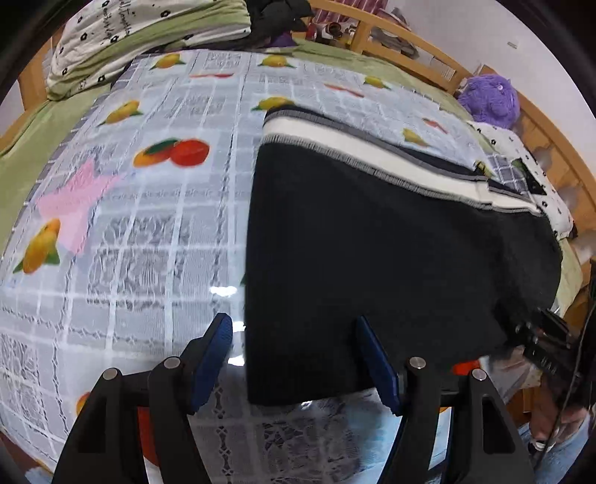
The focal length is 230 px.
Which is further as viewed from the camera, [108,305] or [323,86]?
[323,86]

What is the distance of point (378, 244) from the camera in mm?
166

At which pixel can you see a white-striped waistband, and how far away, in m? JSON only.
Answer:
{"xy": [357, 145], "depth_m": 0.204}

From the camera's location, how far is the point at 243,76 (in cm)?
29.7

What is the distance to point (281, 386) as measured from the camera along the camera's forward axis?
0.365 ft

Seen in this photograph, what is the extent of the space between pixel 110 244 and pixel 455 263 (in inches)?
11.69

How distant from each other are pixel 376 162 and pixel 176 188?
190 millimetres

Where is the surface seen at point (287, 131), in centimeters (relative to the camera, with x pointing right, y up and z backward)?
(-0.6, 11.2, -18.1)

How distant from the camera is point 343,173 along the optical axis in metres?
0.188

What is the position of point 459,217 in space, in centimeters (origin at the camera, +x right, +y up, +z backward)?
(18.9, 4.7, -20.9)

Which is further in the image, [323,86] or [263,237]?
[323,86]

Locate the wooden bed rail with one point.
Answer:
(410,41)

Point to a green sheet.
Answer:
[22, 156]

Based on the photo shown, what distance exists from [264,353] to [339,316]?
50 mm

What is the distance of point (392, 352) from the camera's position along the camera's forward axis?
84 millimetres

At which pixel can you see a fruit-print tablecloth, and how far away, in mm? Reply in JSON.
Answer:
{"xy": [149, 208], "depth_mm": 156}

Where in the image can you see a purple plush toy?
(488, 96)

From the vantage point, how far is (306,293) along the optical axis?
136mm

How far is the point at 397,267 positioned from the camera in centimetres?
16.3

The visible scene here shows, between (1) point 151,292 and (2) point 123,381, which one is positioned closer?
(2) point 123,381

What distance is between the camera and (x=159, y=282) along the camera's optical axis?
0.130 m

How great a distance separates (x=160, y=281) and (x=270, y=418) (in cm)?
10.8
